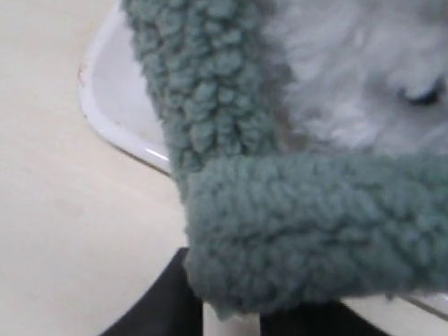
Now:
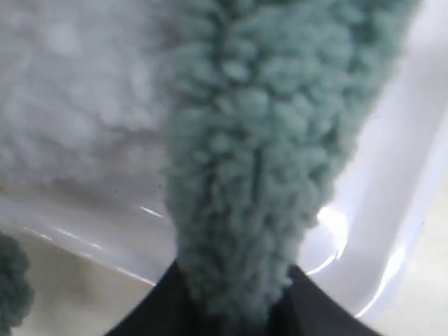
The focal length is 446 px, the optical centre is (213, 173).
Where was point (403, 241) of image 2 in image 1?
out of view
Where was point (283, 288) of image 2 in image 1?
on the gripper
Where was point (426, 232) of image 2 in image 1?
out of view
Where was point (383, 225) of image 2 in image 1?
out of view
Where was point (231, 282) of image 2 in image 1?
moved
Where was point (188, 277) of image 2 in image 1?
on the gripper
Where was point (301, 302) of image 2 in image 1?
on the gripper
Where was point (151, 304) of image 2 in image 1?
on the gripper
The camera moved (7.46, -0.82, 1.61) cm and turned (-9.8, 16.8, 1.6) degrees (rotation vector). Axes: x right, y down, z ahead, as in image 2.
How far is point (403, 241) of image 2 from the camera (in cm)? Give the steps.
In image 1: out of view, so can't triangulate
Depth: about 15.4 cm
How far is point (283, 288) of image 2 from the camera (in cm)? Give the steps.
In image 1: it moves with the camera, so can't triangulate
Depth: about 8.8 cm
